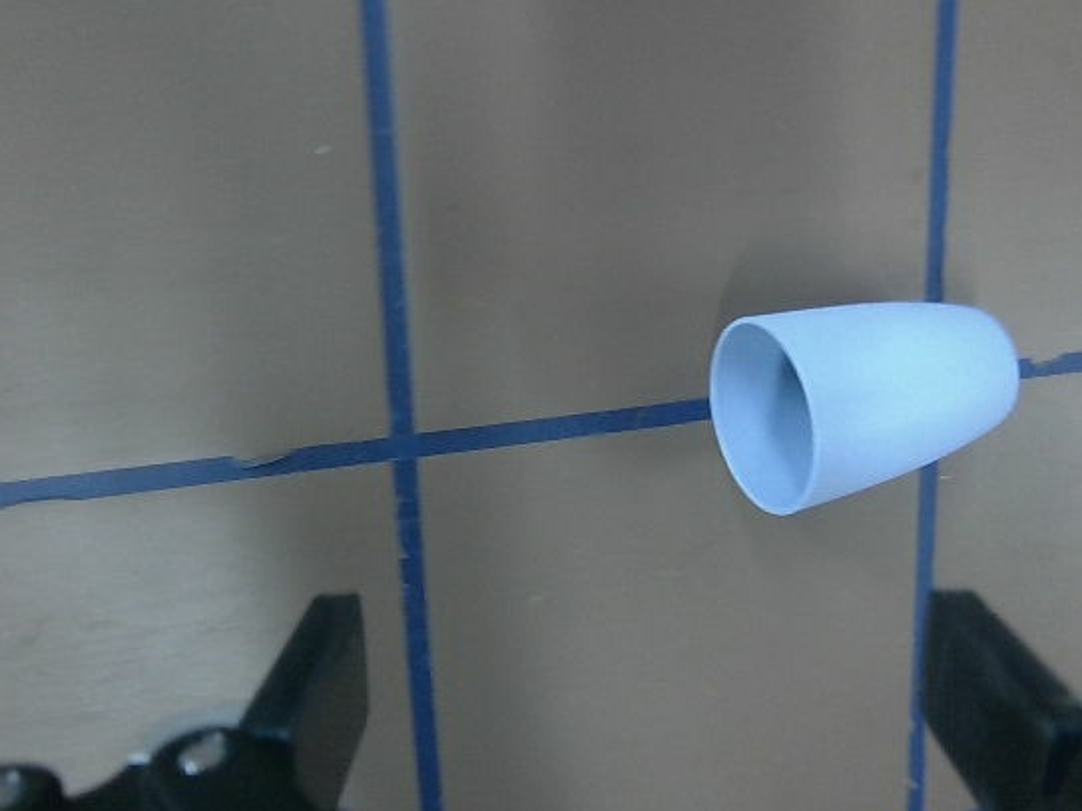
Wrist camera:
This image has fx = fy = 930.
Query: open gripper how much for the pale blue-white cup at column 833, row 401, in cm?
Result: ~7.0 centimetres
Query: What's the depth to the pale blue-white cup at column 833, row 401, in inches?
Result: ~13.0 inches
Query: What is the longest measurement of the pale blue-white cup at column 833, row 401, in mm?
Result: ~120 millimetres
